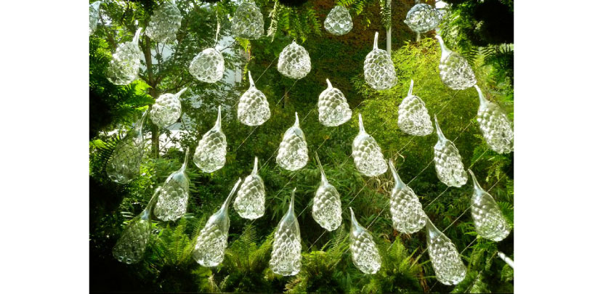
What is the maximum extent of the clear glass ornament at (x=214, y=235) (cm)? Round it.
Roughly 29 cm.

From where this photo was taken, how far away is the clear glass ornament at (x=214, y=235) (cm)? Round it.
Roughly 174 cm.

